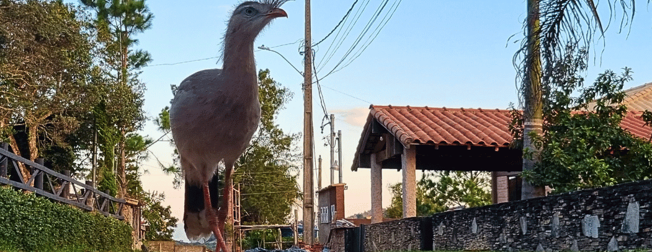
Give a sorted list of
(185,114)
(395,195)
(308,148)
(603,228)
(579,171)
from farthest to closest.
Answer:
(395,195) → (308,148) → (579,171) → (603,228) → (185,114)

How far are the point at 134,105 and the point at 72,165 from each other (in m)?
3.41

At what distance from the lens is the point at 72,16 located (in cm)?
2426

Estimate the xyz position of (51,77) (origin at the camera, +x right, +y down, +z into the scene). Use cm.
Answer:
(-800, -141, 2191)

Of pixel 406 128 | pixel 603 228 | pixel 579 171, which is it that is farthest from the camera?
pixel 406 128

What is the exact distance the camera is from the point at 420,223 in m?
17.1

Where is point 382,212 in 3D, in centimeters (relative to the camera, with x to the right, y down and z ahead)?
(157, 242, 2164)

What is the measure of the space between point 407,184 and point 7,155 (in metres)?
8.90

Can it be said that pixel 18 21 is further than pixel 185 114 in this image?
Yes

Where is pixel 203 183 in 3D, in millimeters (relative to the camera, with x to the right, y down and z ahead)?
(-776, 366, 4822)

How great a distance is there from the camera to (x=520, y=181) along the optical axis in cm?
2133

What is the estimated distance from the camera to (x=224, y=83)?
4.39m

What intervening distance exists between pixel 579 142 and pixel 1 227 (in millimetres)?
10557

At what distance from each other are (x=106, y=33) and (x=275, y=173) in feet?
45.2

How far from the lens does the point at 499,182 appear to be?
22.9 m

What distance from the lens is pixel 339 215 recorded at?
25632 millimetres

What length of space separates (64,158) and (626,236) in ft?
71.1

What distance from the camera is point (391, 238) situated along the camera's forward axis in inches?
753

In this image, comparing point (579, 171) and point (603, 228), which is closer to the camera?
point (603, 228)

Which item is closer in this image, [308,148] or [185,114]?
[185,114]

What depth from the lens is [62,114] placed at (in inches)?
928

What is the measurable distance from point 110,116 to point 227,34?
2281 cm

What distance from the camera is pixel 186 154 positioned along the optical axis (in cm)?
465
